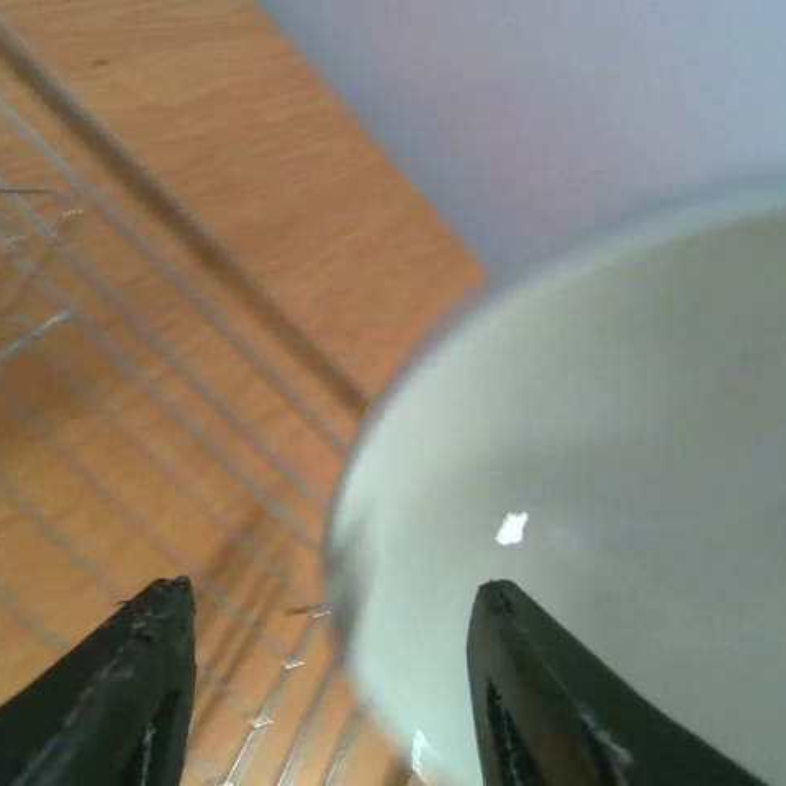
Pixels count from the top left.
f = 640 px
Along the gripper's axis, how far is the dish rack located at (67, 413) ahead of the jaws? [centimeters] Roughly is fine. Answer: Approximately 21 centimeters.
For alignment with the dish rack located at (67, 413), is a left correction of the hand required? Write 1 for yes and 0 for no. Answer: 1
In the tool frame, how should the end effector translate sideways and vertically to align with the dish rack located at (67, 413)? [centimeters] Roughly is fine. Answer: 13 centimeters to the left, 8 centimeters down.
